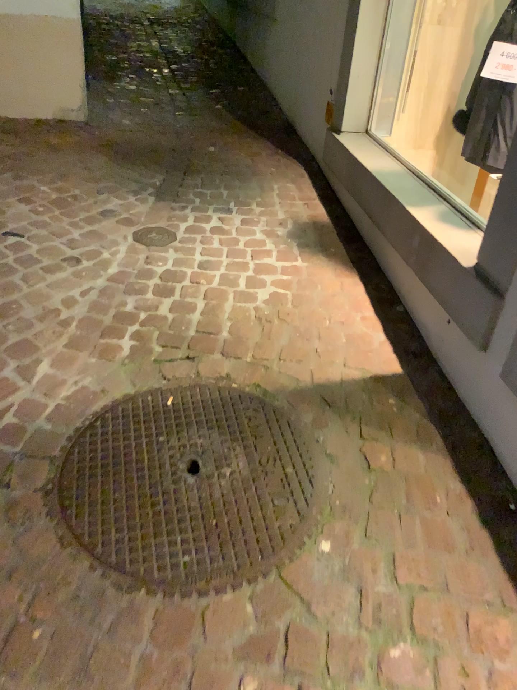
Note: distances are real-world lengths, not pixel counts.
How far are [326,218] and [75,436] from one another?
5.80 ft

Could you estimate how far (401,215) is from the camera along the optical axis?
2193 mm

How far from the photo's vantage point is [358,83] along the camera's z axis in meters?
2.90

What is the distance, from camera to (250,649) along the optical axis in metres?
1.17

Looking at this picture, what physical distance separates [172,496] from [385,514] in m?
0.55

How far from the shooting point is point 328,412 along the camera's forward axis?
69.2 inches

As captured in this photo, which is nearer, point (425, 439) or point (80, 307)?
point (425, 439)

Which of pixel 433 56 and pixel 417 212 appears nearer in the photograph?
pixel 417 212

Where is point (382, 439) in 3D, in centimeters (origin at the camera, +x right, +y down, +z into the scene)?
(36, 30, 167)

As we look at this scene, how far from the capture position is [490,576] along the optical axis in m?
1.34

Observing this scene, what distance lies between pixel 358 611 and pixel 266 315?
1152 millimetres

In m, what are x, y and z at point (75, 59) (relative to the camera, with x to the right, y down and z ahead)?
(-1.11, -1.70, 3.50)

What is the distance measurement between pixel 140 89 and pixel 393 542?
4210mm

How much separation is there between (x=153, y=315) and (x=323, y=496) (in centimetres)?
97

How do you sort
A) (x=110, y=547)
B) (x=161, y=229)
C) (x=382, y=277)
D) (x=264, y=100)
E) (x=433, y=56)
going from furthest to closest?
(x=264, y=100) > (x=433, y=56) > (x=161, y=229) > (x=382, y=277) > (x=110, y=547)

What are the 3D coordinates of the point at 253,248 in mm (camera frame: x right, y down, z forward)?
(-20, -402, 2570)

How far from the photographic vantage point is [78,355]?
1887mm

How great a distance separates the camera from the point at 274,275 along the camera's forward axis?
2391 mm

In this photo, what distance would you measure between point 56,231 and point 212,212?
757 mm

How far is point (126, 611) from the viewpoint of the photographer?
3.98 feet

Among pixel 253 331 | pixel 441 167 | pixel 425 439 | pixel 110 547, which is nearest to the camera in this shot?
pixel 110 547

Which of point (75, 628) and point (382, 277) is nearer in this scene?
point (75, 628)

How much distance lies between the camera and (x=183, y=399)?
5.83ft
